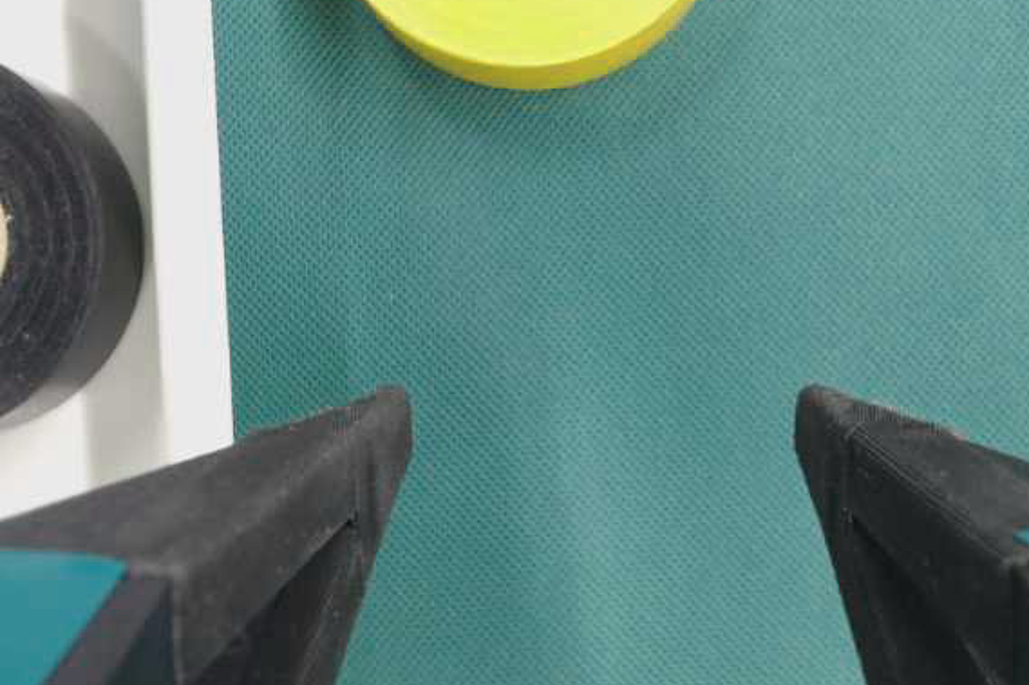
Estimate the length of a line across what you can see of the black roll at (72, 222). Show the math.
Real size ≈ 5.2 cm
Edge pixels: (72, 103), (72, 394)
Apparent size = 394 − 103 = 291 px
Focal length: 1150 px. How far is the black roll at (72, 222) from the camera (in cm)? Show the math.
Distance = focal length × real size / apparent size = 1150 × 5.2 / 291 = 20.5 cm
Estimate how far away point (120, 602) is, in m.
0.090
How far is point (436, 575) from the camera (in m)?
0.218
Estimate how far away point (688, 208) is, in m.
0.217
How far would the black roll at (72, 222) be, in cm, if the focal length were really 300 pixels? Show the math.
Distance = focal length × real size / apparent size = 300 × 5.2 / 291 = 5.4 cm
